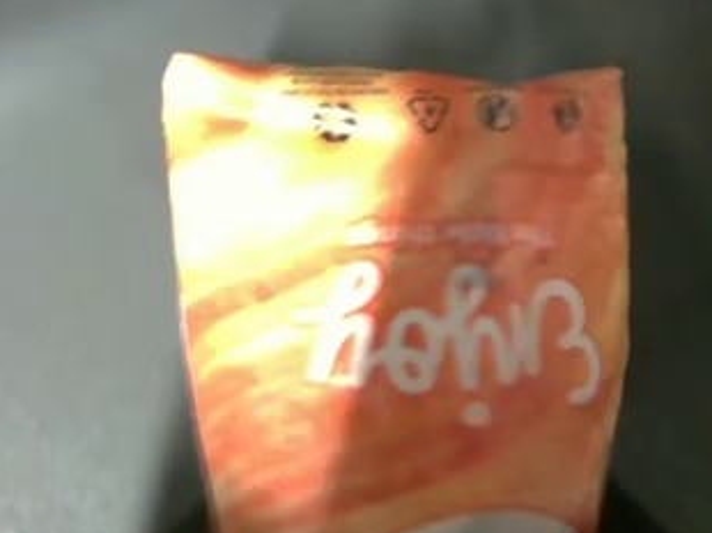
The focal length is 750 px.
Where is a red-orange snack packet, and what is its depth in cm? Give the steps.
Location: (403, 228)
Edges: (189, 354), (625, 354)
Span in pixels = 625 - 189 = 436 px
True span ~ 4.2 cm
Distance from the camera = focal length * true span / span in pixels = 750 * 4.2 / 436 = 7.2 cm
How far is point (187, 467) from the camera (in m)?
0.096
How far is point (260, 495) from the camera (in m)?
0.067
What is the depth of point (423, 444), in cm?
6.6
